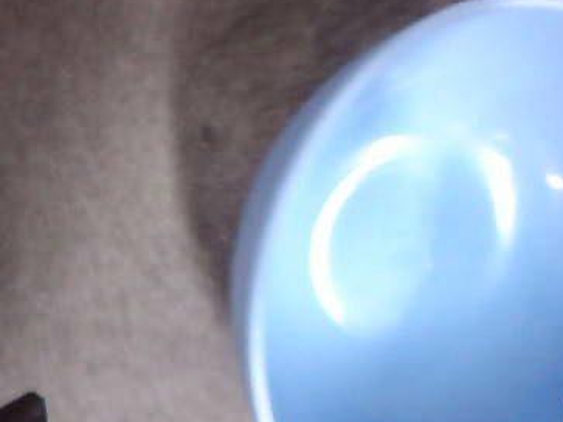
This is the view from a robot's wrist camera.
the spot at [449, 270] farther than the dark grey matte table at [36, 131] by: 0.05 meters
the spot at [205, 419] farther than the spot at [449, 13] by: 0.04 meters
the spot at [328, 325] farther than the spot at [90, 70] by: 0.03 meters
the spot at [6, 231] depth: 0.17 meters
